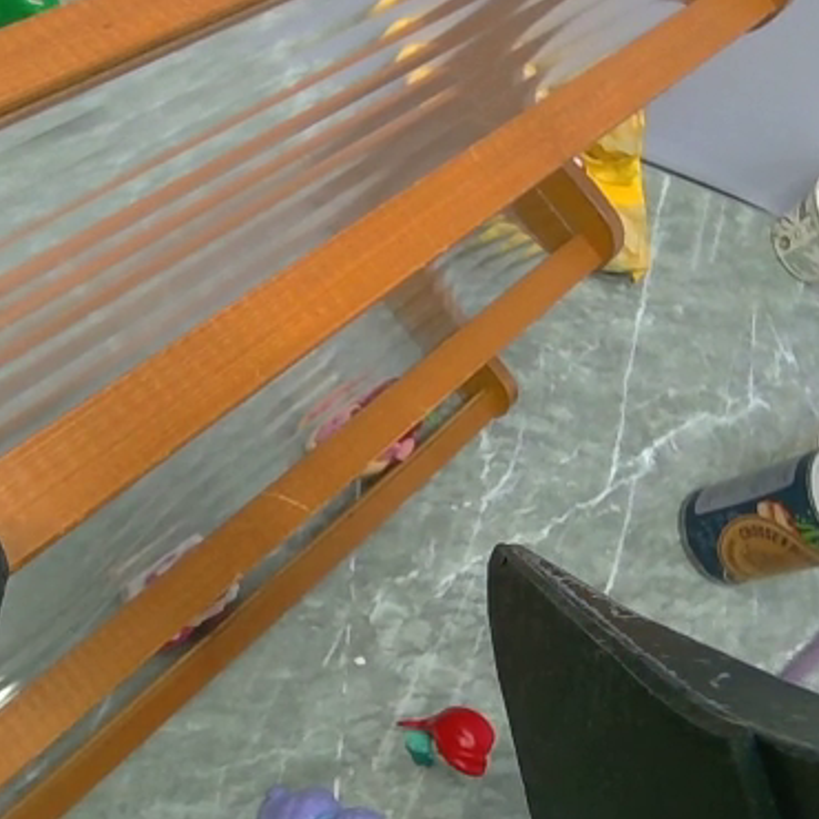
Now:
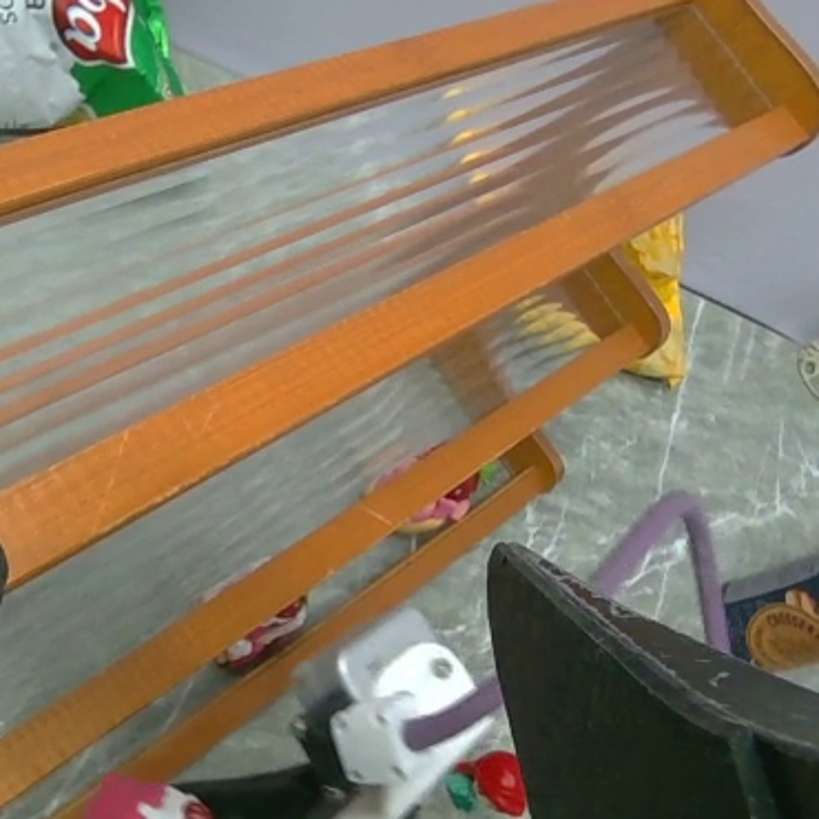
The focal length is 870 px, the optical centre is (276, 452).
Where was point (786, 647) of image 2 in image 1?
[759, 559]
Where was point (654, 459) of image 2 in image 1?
[618, 363]
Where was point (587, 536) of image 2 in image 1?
[548, 457]
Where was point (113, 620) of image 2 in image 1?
[30, 613]
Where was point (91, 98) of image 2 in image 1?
out of view
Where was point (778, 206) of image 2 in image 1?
[748, 67]
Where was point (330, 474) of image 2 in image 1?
[262, 421]
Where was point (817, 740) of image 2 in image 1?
on the gripper
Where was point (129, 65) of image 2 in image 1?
out of view
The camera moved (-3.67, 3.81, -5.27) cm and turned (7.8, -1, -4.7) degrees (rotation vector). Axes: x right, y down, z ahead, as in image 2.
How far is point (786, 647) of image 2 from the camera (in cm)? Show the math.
Same point in image 1: (759, 559)
Lens distortion: small
Without the rotation = (759, 559) rotated by (-7.8, 1, 4.7) degrees = (778, 726)
Disparity in y = 726 - 647 = 79 px
Pixels from centre = 726 - 452 = 274 px
Depth = (focal length * move down - pixels from centre * move ahead) / disparity = (870 * 3.81 - 274 * (-5.27)) / 79 = (3314.7 - (-1443.98)) / 79 = 4758.68 / 79 = 60.2 cm
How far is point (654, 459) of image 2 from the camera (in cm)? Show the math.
Same point in image 1: (618, 363)
Lens distortion: small
Without the rotation = (618, 363) rotated by (-7.8, 1, 4.7) degrees = (636, 510)
Disparity in y = 510 - 459 = 51 px
Pixels from centre = 510 - 452 = 58 px
Depth = (focal length * move down - pixels from centre * move ahead) / disparity = (870 * 3.81 - 58 * (-5.27)) / 51 = (3314.7 - (-305.66)) / 51 = 3620.36 / 51 = 71.0 cm
